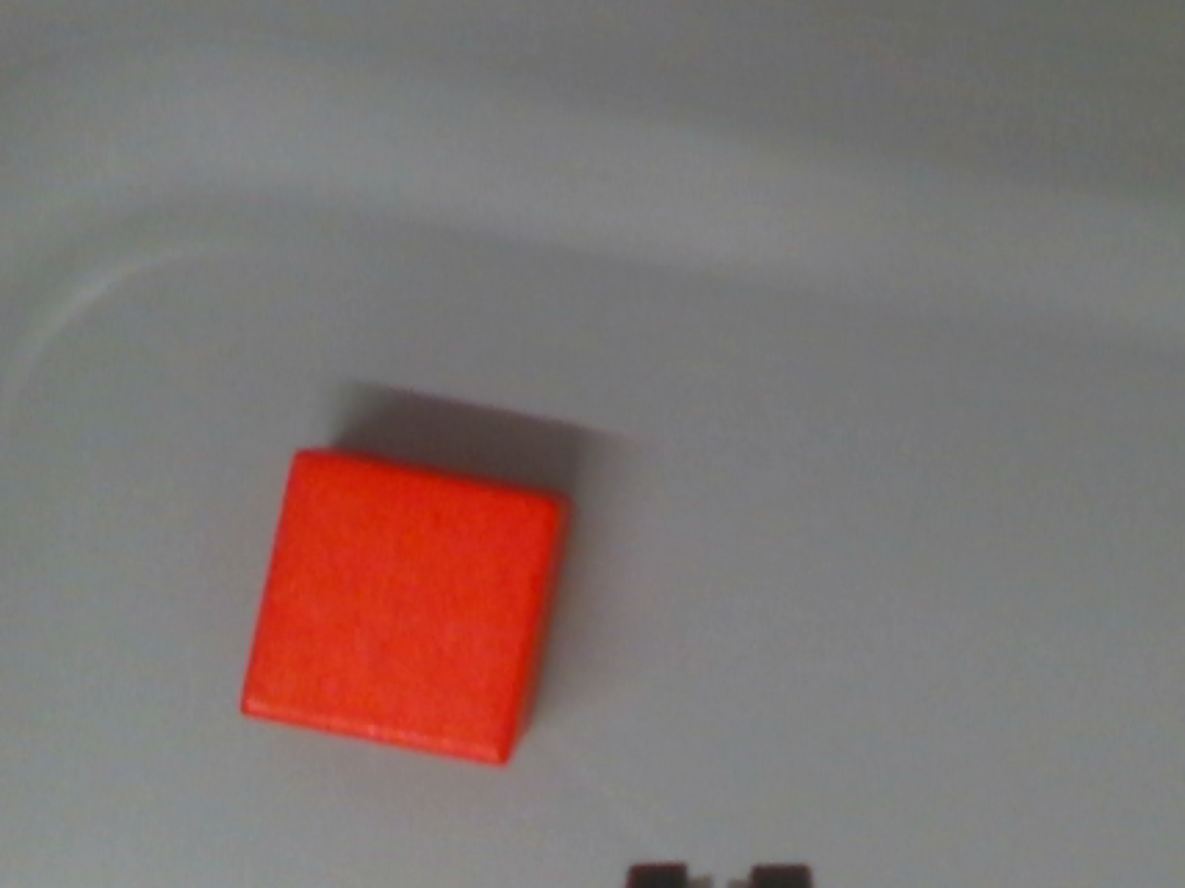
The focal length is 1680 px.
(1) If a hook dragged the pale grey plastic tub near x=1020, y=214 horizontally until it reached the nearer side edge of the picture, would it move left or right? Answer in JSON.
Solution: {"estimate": "right"}
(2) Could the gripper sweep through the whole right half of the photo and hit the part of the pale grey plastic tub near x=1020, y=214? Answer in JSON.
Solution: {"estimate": "yes"}
